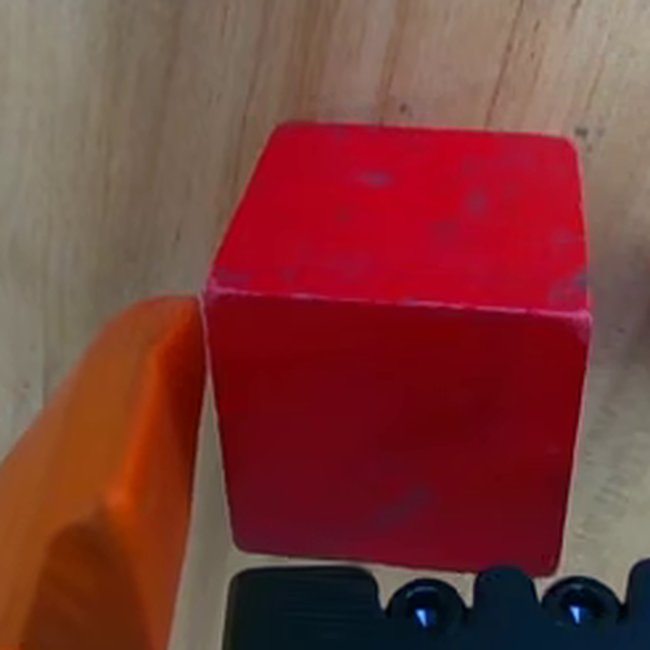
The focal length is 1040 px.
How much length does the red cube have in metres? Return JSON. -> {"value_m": 0.054}
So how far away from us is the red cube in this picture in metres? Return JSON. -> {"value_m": 0.104}
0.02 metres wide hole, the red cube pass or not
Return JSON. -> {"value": false}
